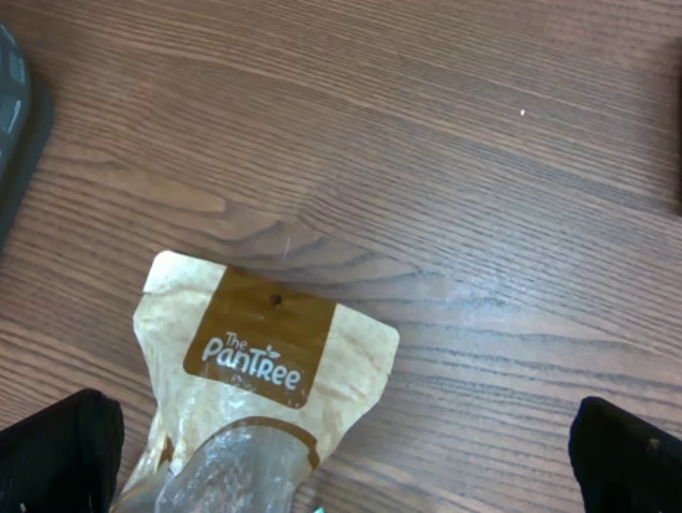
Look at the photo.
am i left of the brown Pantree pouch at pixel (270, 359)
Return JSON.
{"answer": false}

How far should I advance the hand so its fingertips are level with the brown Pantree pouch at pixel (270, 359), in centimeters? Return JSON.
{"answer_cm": 13.0}

